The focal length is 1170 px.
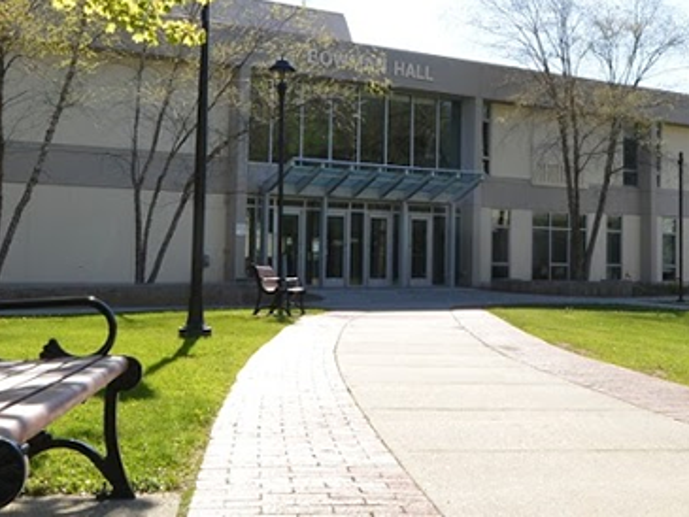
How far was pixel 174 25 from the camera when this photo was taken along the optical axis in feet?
31.3

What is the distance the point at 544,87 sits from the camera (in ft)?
119

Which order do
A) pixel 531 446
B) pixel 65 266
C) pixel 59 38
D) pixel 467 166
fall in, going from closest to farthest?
pixel 531 446 < pixel 59 38 < pixel 65 266 < pixel 467 166

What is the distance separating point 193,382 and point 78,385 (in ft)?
16.1

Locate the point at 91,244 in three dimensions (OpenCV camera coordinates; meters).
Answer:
(-6.48, -0.37, 31.81)

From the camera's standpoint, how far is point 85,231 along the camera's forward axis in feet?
104

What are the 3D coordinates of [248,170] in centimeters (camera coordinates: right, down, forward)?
(-256, -244, 3308)

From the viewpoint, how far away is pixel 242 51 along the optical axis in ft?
93.8

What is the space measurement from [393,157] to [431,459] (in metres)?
31.6

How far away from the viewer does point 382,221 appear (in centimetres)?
3614

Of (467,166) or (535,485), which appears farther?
(467,166)

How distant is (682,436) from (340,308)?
19113mm

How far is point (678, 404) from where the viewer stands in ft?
23.2

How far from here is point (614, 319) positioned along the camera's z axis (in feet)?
68.7

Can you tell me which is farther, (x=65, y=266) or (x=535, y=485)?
(x=65, y=266)

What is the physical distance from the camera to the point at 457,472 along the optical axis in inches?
185

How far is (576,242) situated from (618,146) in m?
3.53

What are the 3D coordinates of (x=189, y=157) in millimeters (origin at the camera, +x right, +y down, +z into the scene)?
(-4074, -2745, 32579)

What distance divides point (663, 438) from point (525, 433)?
69 centimetres

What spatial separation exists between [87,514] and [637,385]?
5.31 metres

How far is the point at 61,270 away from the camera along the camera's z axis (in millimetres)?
31627

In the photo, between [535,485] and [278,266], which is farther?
[278,266]

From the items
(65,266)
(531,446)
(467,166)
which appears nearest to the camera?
(531,446)
